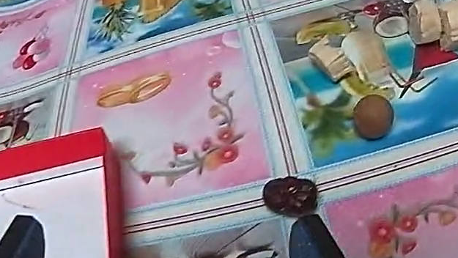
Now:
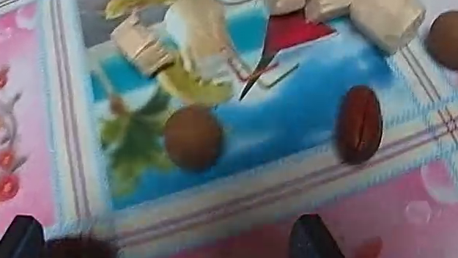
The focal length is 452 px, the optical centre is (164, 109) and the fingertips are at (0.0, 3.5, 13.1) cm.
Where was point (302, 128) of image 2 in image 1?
[442, 117]
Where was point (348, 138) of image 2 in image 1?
out of view
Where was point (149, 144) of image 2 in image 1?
[339, 125]
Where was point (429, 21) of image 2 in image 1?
out of view
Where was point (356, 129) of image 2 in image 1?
out of view
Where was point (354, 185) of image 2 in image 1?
out of view
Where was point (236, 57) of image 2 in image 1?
[394, 72]
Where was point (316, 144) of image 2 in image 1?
[452, 127]
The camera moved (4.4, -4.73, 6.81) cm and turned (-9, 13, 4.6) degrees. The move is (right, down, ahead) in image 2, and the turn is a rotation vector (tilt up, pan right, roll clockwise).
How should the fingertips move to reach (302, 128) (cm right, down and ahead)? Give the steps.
Match in image 1: (442, 117)
Lens distortion: large, but it has little effect on this depth
With the camera's turn undone = (442, 117) rotated by (9, -13, -4.6) degrees = (316, 32)
Shift in y = 32 − 128 = -96 px
Pixels from centre = 32 − 109 = -77 px
Depth = (focal length × move down − pixels from centre × move ahead) ÷ shift = (452 × (-4.73) − (-77) × 6.81) ÷ (-96) = (-2137.96 − (-524.37)) ÷ (-96) = -1613.59 ÷ (-96) = 16.8 cm
Right of the camera = (x − centre x) × depth ÷ focal length = (302 − 164) × 16.8 ÷ 452 = 5.1 cm
Down from the camera = (y − centre y) × depth ÷ focal length = (128 − 109) × 16.8 ÷ 452 = 0.7 cm
Offset = (right, down, depth) − fingertips = (5.1, 0.7, 16.8) − (0.0, 3.5, 13.1) = (5.1, -2.8, 3.7) cm
Is that point where the fingertips would close? no
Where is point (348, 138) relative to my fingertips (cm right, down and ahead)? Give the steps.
Match in image 1: out of view, so can't triangulate
Depth ≈ 14.7 cm
Right of the camera ≈ 6.4 cm
Down from the camera ≈ 1.0 cm
Offset = (right, down, depth) − fingertips = (6.4, 1.0, 14.7) − (0.0, 3.5, 13.1) = (6.4, -2.5, 1.6) cm
Is that point where the fingertips would close? no
